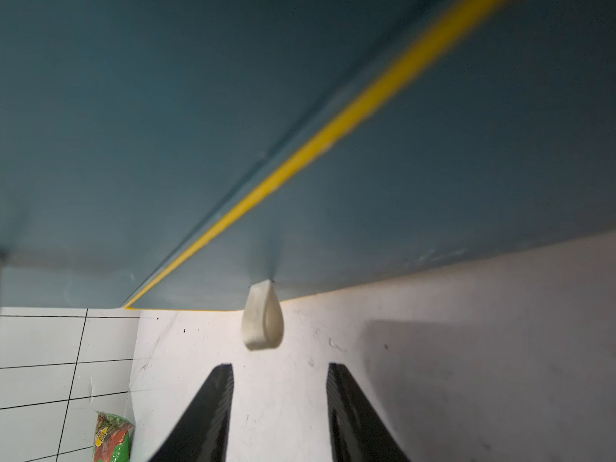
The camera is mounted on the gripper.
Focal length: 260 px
Is distance camera to the surface at column 472, row 361 smaller than 10 cm? -> Yes
Compute the depth of the surface at column 224, row 406 in camera coordinates. Measure in cm. -> 7.8 cm or so.
Compute the depth of the surface at column 17, row 389 in camera coordinates. Measure in cm. -> Roughly 40.5 cm.
